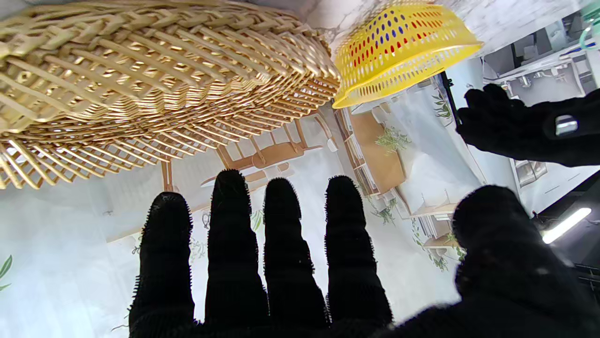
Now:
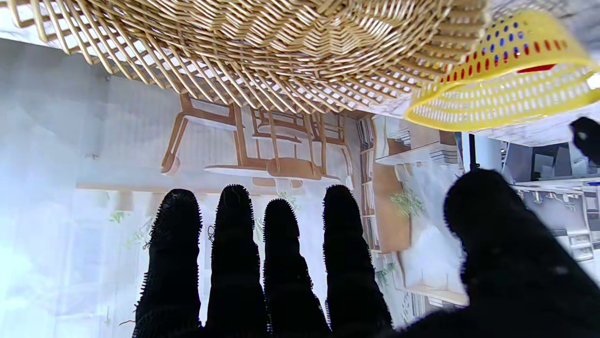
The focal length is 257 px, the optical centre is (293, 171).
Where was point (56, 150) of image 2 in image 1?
[79, 220]
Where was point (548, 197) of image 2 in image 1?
[536, 77]
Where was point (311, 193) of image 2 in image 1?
[299, 170]
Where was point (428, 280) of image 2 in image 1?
[430, 201]
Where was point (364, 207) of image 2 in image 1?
[352, 160]
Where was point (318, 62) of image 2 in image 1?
[250, 95]
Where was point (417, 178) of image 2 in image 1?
[396, 113]
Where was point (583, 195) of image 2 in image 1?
[572, 62]
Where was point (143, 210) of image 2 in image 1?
hidden
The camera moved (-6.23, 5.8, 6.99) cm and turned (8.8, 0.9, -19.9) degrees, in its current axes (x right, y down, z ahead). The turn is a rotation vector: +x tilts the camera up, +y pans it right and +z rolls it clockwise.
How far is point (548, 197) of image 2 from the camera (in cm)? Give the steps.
Same point in image 1: (536, 77)
Lens distortion: small
Corrected for the turn = (536, 77) rotated by (-8.8, -0.9, 19.9) degrees = (534, 203)
Shift in x = 534 - 548 = -14 px
Pixels from centre = 534 - 293 = 241 px
Depth = (focal length * move right - pixels from centre * move ahead) / shift = (257 * (-6.23) - 241 * 6.99) / (-14) = (-1601.11 - 1684.59) / (-14) = -3285.7 / (-14) = 234.7 cm
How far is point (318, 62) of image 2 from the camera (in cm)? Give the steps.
Same point in image 1: (250, 95)
Lens distortion: small
Corrected for the turn = (250, 95) rotated by (-8.8, -0.9, 19.9) degrees = (268, 125)
Shift in y = 125 - 62 = 63 px
Pixels from centre = 125 - 171 = -46 px
Depth = (focal length * move down - pixels from centre * move ahead) / shift = (257 * 5.8 - (-46) * 6.99) / 63 = (1490.6 - (-321.54)) / 63 = 1812.14 / 63 = 28.8 cm
